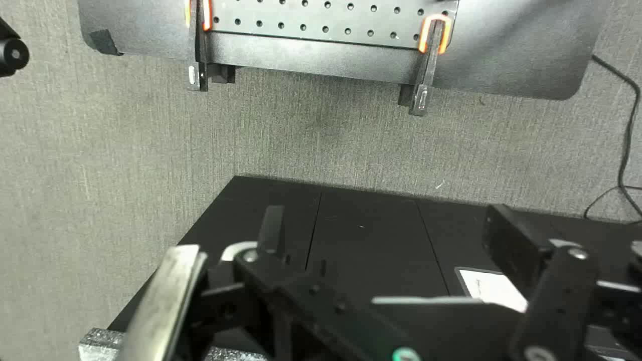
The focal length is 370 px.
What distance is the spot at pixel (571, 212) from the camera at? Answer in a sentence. From the viewpoint of this photo, the spot at pixel (571, 212) is 1.309 meters away.
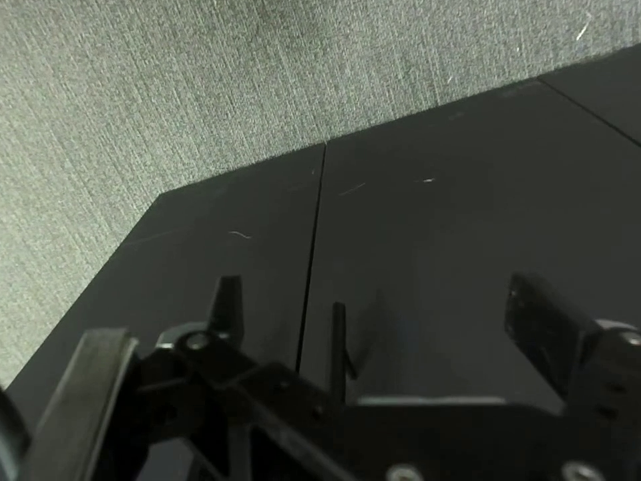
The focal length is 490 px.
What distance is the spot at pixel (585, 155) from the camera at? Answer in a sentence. From the viewpoint of this photo, the spot at pixel (585, 155) is 0.515 meters away.
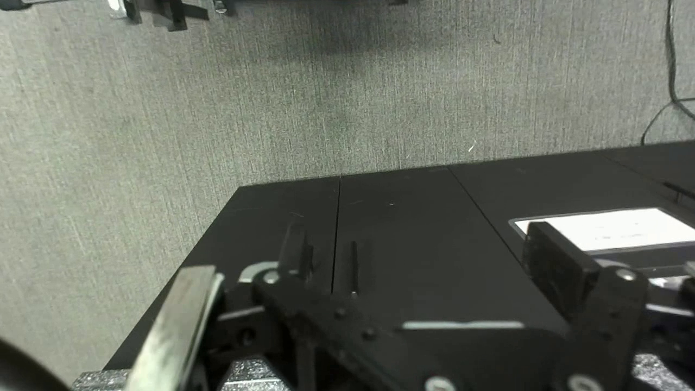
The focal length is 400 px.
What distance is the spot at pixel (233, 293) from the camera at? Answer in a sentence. From the viewpoint of this photo, the spot at pixel (233, 293) is 0.116 meters away.
